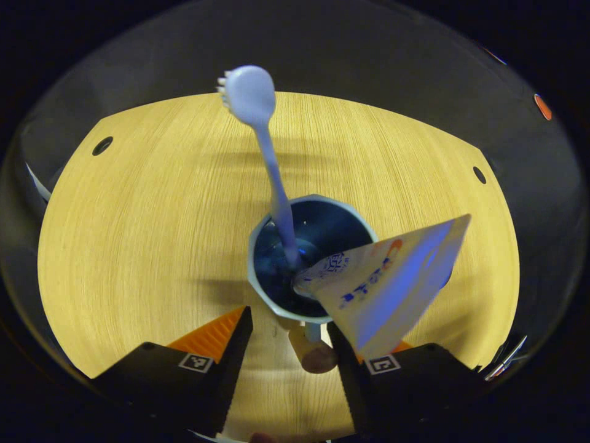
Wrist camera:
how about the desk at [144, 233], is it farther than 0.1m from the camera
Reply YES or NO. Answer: YES.
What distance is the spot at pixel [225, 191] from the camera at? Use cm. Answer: Approx. 26.7cm.
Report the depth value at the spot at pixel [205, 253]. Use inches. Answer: Approx. 9.2in.
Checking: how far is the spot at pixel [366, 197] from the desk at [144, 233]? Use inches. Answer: Approx. 13.5in.
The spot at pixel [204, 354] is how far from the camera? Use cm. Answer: Approx. 7.3cm.
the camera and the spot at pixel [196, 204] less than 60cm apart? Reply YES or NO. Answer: YES.
